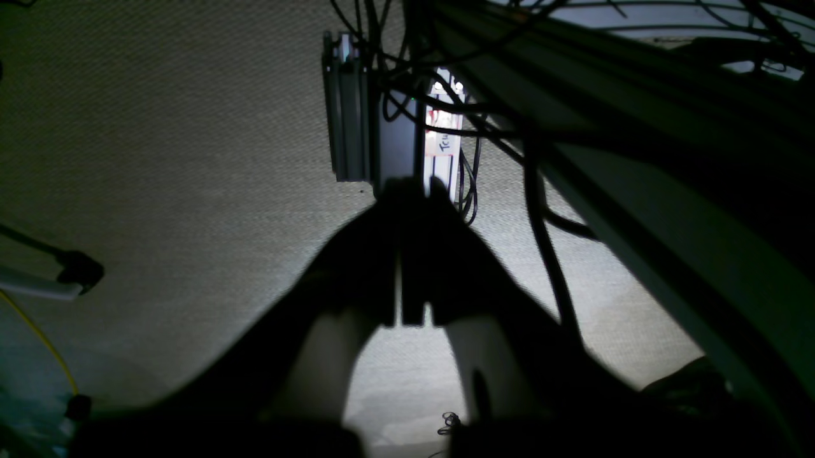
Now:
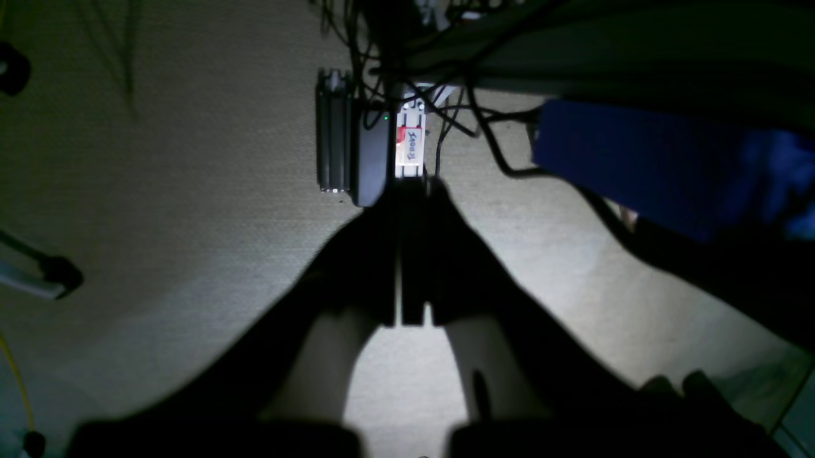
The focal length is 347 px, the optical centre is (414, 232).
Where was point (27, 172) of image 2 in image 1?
[14, 170]
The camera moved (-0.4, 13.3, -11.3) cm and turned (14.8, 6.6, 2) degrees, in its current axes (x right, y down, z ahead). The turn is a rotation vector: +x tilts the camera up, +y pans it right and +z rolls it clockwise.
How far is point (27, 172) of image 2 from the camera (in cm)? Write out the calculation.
Match in image 1: (14, 170)
Lens distortion: too large to triangulate
Estimated depth ≈ 49.8 cm
